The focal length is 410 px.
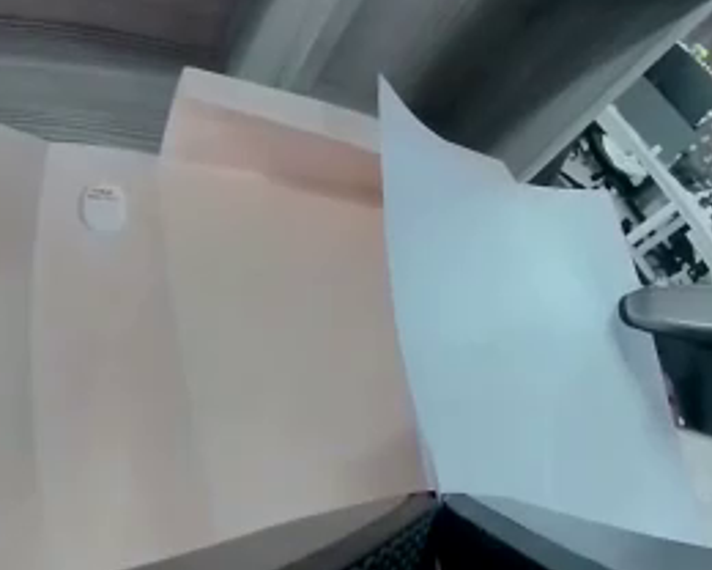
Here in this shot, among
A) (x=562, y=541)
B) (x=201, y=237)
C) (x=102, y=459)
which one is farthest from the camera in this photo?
(x=201, y=237)

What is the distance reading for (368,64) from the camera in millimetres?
359

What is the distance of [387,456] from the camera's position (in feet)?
0.568

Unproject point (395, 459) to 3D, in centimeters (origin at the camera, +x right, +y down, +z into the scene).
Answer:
(1.6, 7.7, 17.4)

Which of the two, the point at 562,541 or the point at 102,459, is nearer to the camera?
the point at 562,541

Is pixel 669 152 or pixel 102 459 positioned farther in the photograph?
pixel 669 152

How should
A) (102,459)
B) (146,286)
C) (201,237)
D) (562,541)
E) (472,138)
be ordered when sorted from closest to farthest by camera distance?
(562,541) < (102,459) < (146,286) < (201,237) < (472,138)

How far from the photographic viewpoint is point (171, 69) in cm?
25.7

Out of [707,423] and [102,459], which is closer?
[102,459]

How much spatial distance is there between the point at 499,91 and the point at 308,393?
1.211ft

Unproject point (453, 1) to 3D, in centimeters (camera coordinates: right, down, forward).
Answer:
(7.8, -25.6, 32.1)

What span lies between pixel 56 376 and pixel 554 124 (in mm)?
399

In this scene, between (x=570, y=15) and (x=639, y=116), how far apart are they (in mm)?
1958

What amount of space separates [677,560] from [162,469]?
0.150m

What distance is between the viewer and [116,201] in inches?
7.15

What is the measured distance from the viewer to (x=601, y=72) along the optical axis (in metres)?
0.298

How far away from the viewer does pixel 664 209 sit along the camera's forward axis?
181.3 centimetres

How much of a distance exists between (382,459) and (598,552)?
0.378ft

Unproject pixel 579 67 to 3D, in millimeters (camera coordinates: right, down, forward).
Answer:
(196, -202, 315)

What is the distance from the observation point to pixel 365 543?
7.9 cm

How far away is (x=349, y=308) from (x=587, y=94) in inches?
11.59

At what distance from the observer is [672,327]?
0.208 m

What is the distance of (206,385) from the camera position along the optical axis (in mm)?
158
